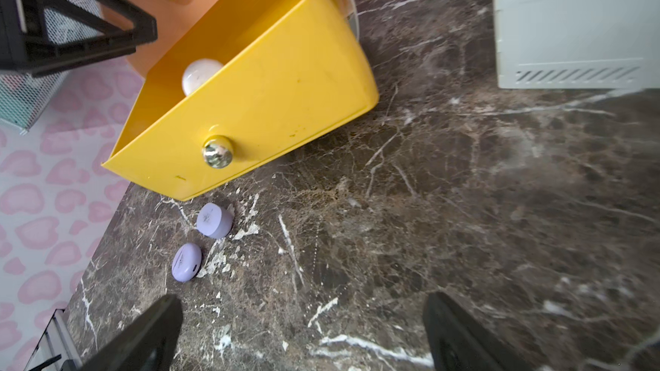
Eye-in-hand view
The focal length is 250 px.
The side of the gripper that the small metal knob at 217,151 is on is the left.
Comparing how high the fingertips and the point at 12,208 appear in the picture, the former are lower.
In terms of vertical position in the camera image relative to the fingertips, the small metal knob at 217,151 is further up.
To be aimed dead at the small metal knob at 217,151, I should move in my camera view up.
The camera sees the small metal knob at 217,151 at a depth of 181 millimetres.
